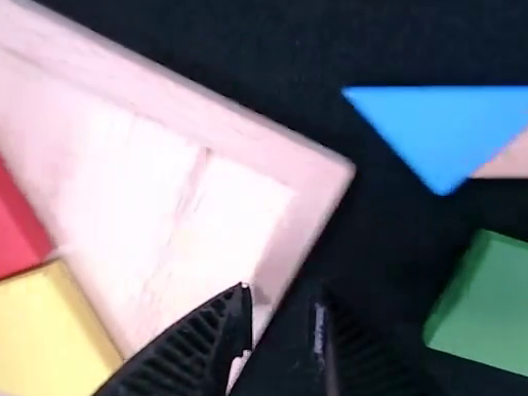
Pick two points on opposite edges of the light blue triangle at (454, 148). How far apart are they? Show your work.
Physical size ~ 2.3 cm
Endpoints: (454, 87), (454, 188)
Size in the image = 188 - 87 = 101 px
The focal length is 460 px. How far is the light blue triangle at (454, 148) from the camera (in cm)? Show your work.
Depth = focal length * physical size / size in the image = 460 * 2.3 / 101 = 10.5 cm
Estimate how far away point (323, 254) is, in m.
0.130
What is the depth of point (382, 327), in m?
0.140
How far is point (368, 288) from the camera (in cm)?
13.4
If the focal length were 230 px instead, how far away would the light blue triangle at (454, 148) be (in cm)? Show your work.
Depth = focal length * physical size / size in the image = 230 * 2.3 / 101 = 5.2 cm
